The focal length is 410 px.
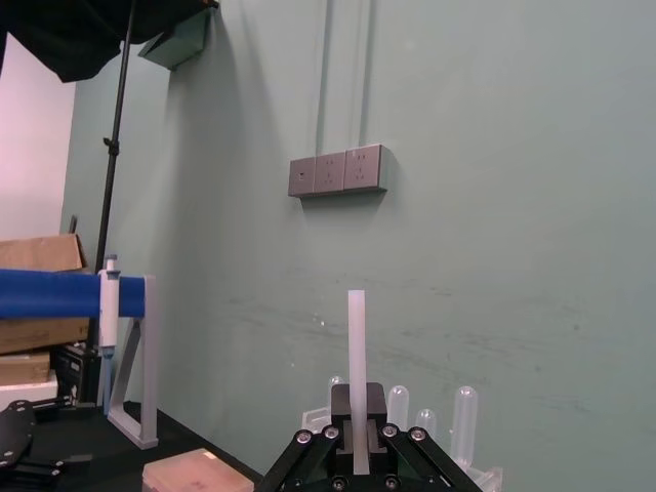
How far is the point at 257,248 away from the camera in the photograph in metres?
1.089

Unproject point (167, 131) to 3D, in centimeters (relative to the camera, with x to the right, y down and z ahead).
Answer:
(-62.6, -46.0, 152.7)

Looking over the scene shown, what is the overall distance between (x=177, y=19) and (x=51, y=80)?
1.601 metres

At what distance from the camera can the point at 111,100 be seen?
80.89 inches

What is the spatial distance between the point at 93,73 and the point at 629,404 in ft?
5.108

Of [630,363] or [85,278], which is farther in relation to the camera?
[85,278]

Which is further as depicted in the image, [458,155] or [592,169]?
[458,155]

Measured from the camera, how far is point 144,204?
1611 millimetres

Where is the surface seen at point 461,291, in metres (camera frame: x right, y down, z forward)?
(0.224, 0.067, 0.696)

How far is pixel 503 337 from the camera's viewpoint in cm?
64.1

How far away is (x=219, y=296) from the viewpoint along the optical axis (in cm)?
118.5

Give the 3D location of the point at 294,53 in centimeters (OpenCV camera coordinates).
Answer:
(-9.9, -52.5, 106.1)

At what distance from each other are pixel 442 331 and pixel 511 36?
0.520 metres

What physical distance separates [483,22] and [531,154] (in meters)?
0.270

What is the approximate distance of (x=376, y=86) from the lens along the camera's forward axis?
86.4cm

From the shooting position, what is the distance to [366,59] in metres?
0.892

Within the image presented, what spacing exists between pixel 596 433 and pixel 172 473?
0.556m

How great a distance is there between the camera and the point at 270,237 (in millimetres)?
1056

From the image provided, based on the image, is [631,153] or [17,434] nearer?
[17,434]

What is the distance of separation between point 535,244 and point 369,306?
33.6 centimetres

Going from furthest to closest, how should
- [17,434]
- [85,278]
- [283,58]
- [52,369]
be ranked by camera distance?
[52,369]
[283,58]
[85,278]
[17,434]

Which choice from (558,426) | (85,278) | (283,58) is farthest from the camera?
(283,58)

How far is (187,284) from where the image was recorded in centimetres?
132.2
